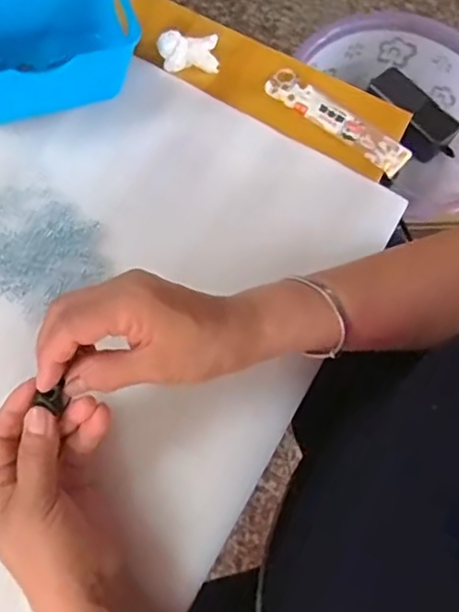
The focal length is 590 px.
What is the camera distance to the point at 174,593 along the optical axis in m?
0.374

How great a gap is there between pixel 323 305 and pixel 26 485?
20.3 centimetres

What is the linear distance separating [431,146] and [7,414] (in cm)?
69.3

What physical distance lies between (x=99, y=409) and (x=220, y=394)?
0.085m

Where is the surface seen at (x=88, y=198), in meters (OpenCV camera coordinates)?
(-0.110, -0.083, 0.449)

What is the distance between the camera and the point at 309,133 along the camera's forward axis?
505 mm

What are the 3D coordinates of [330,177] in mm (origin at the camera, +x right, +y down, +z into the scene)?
(82, -105, 490)

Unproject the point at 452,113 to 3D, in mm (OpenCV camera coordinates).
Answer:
(314, -274, 865)

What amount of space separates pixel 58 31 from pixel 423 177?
0.530 metres

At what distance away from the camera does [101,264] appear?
0.438 meters

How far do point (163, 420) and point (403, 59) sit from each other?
0.688m

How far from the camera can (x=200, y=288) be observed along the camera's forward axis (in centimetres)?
44.2

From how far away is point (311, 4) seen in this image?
119.1 cm

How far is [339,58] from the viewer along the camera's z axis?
0.832 meters

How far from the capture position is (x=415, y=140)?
824 mm

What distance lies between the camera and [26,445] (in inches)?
13.24

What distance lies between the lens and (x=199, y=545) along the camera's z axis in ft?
1.267

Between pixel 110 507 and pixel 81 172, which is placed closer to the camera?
pixel 110 507

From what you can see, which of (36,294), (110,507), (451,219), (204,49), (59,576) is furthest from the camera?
(451,219)

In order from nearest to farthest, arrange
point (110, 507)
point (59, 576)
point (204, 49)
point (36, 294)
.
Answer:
1. point (59, 576)
2. point (110, 507)
3. point (36, 294)
4. point (204, 49)

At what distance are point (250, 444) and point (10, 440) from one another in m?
0.152

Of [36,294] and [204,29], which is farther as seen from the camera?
[204,29]

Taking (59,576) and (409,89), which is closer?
(59,576)
